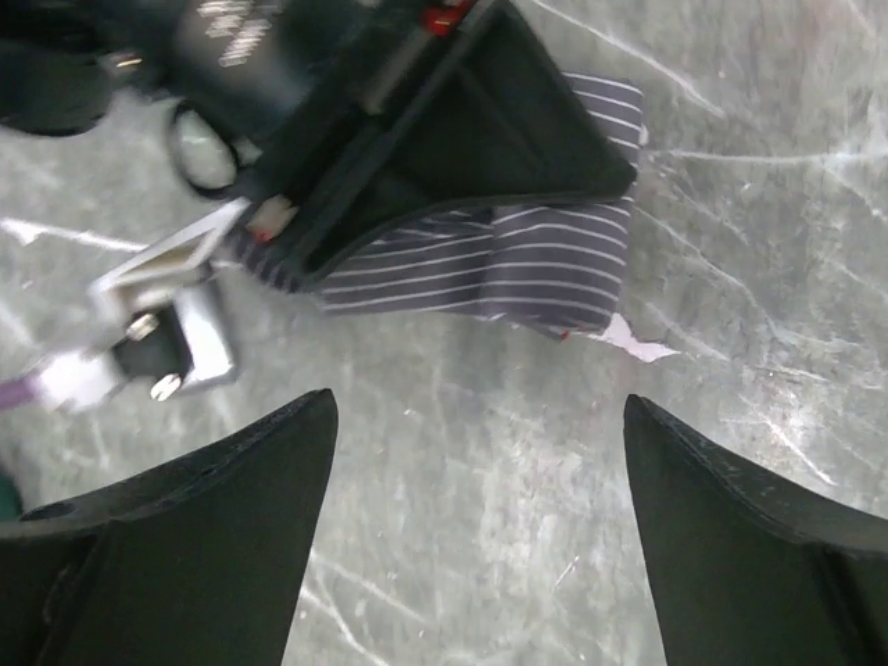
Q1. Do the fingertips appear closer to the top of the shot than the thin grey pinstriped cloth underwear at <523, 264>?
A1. No.

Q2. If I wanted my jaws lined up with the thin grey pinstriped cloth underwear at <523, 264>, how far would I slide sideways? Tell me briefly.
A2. Approximately 13mm to the right.

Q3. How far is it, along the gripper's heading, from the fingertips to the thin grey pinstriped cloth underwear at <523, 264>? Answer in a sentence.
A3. The thin grey pinstriped cloth underwear at <523, 264> is 76mm ahead.

